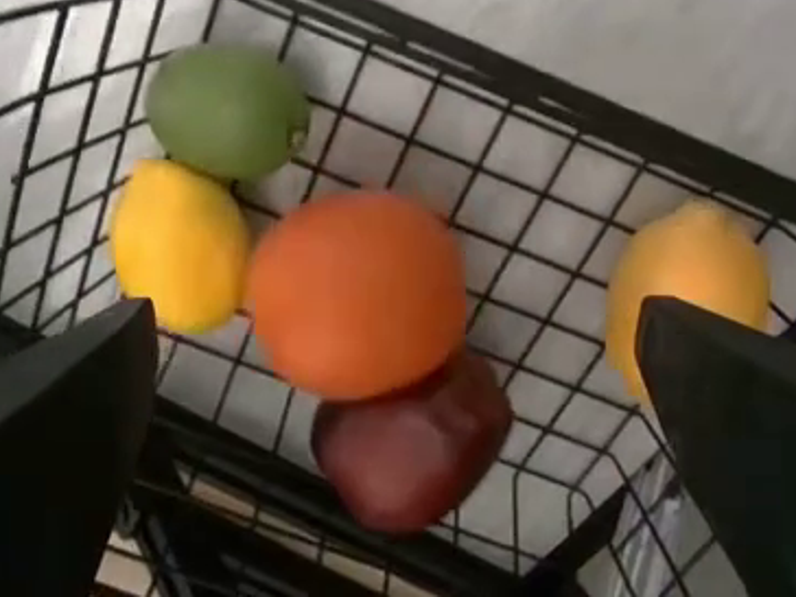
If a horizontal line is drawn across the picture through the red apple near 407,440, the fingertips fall above it.
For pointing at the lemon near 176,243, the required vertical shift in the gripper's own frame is down.
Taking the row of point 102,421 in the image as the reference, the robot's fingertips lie above it.
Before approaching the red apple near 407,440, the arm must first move 1.6 centimetres to the right and 10.7 centimetres down.
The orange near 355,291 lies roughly 10.5 centimetres from the fingertips.
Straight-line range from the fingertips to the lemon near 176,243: 13.8 centimetres.
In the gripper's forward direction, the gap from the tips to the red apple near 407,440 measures 11.2 centimetres.
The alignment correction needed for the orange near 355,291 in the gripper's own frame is 0.4 centimetres to the left and 4.1 centimetres down.
